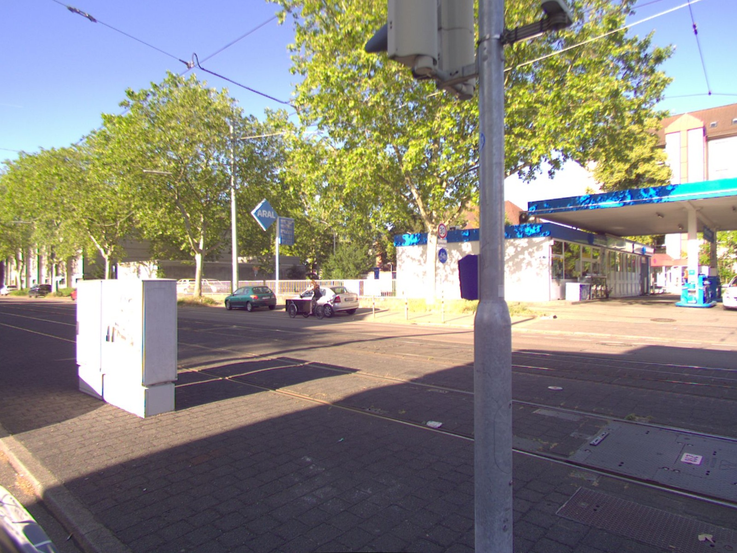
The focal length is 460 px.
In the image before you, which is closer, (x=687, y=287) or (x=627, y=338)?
(x=627, y=338)

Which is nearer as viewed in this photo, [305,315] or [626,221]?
[305,315]

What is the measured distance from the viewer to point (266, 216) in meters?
30.7

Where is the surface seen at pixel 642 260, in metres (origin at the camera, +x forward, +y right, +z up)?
(38.57, 23.03, 1.35)

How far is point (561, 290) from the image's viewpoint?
23947 mm

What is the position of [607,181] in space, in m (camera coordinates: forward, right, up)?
(50.34, 26.25, 10.08)

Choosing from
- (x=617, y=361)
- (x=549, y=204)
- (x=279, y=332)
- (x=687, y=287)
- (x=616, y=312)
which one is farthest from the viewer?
(x=687, y=287)

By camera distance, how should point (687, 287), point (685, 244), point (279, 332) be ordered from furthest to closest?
point (685, 244) → point (687, 287) → point (279, 332)

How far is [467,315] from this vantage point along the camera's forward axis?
19585mm

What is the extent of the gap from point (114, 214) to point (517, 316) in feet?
102

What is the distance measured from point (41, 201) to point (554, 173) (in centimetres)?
3989

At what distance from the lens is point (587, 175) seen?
199 ft

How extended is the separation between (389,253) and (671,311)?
42226mm

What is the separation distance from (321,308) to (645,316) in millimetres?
12580

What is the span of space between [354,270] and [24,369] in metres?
24.7

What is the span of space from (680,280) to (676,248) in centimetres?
487

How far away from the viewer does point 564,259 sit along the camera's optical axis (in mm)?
24473

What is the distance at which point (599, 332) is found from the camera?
14.1 m

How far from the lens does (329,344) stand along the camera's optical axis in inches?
402

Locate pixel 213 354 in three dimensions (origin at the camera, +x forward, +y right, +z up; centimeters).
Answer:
(915, -307, -150)

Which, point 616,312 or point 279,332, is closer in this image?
point 279,332

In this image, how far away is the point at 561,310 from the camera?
19685 mm

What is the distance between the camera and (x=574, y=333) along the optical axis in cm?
1407
